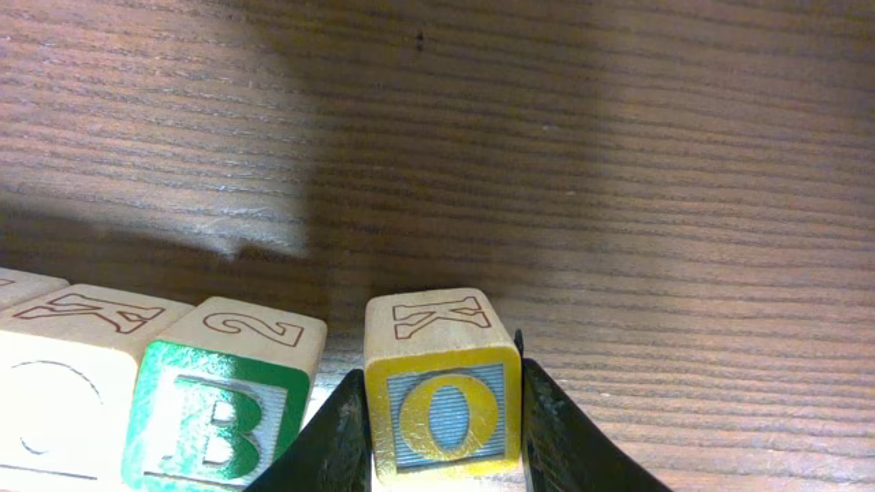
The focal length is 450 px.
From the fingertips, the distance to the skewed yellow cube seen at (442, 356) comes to 16 millimetres.
